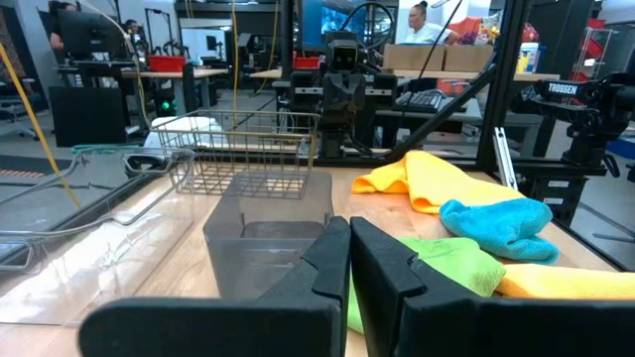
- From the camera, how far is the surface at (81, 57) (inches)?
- ~141.9 inches.
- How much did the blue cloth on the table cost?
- The price of the blue cloth cannot be determined from the photo.
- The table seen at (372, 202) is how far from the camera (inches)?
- ~22.9 inches.
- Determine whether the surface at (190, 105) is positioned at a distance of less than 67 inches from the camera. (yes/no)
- No.
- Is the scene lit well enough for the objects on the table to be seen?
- Yes, the scene is brightly lit and the objects on the table are readily visible.
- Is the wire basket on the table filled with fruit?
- No, it is not.
